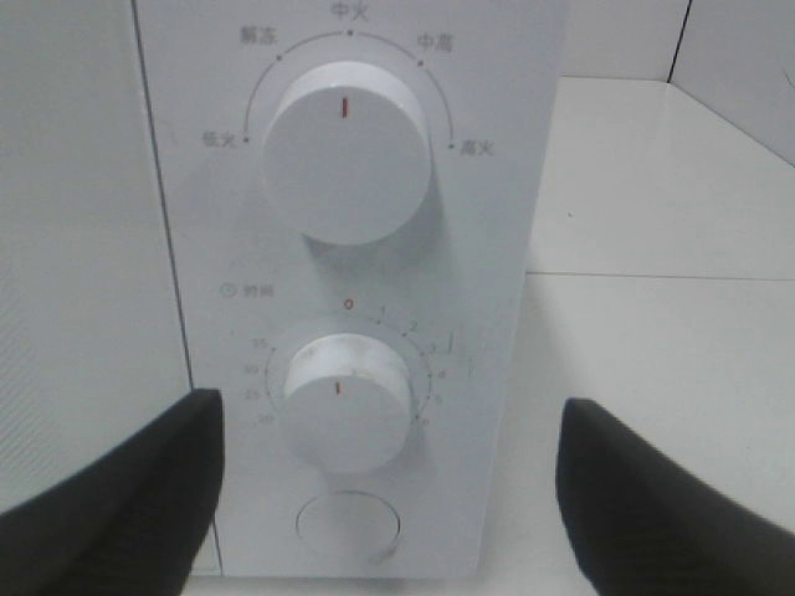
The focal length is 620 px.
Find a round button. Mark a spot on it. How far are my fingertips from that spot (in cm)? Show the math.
Where the fingertips would meet: pixel (398, 434), depth ≈ 12.0 cm
Round button: pixel (349, 525), depth ≈ 19.3 cm
Ahead = object depth − fingertip depth = 19.3 − 12.0 = 7.3 cm
Right of the fingertips ≈ -1.5 cm
Down from the fingertips ≈ 4.7 cm
Distance = √(ahead² + right² + down²) = √(7.3² + (-1.5)² + 4.7²) = 8.8 cm
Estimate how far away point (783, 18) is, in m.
0.619
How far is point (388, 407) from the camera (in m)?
0.152
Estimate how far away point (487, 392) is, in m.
0.172
